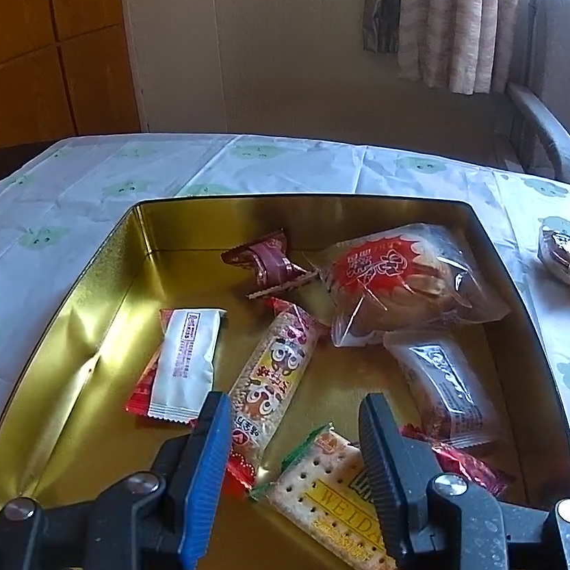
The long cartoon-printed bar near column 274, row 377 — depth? Estimated at 22.2 cm.
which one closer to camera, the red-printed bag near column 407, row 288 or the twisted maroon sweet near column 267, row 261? The red-printed bag is closer to the camera.
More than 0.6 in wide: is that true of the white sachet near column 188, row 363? yes
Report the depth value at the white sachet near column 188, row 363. Approximately 24.0 cm.
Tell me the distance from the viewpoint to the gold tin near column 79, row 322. Depth: 25.3 cm.
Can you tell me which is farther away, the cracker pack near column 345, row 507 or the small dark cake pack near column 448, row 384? Farther: the small dark cake pack
